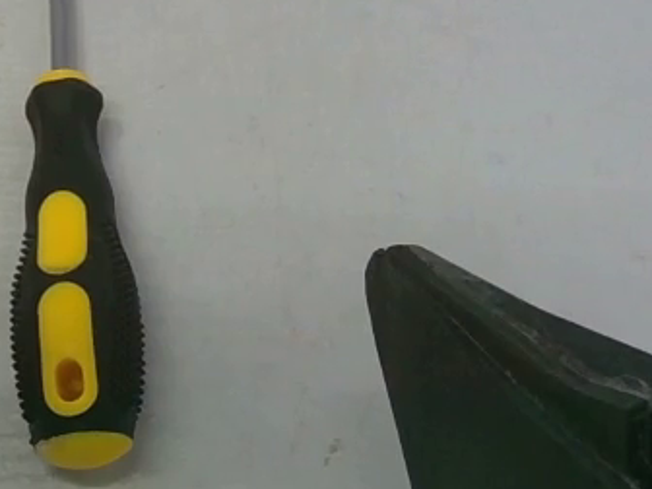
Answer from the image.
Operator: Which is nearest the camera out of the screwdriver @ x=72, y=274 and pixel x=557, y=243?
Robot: The screwdriver @ x=72, y=274
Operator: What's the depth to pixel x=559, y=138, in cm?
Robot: Around 26.5 centimetres
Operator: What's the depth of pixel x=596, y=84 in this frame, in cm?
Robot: Around 27.6 centimetres
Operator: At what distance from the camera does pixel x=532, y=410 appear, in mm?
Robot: Around 101 millimetres
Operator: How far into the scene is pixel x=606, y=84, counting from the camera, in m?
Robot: Around 0.277 metres
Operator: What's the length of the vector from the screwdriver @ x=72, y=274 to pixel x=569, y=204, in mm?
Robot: Around 144 millimetres
